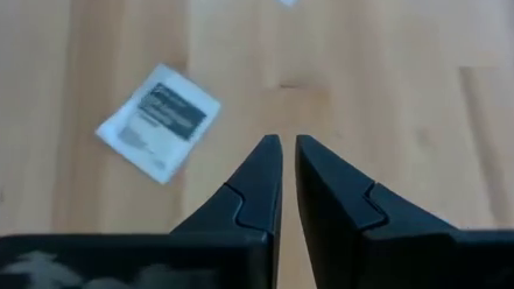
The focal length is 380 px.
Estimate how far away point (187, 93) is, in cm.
22.7
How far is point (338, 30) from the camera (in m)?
0.253
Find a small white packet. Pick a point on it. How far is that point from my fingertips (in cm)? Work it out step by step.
Where the fingertips would meet: at (297, 156), depth ≈ 10.9 cm
Small white packet: at (154, 129), depth ≈ 21.8 cm
Forward = object depth - fingertip depth = 21.8 - 10.9 = 10.9 cm
Right of the fingertips ≈ -7.2 cm
Down from the fingertips ≈ 0.3 cm
Distance = sqrt(forward^2 + right^2 + down^2) = sqrt(10.9^2 + (-7.2)^2 + 0.3^2) = 13.1 cm
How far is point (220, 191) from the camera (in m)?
0.072
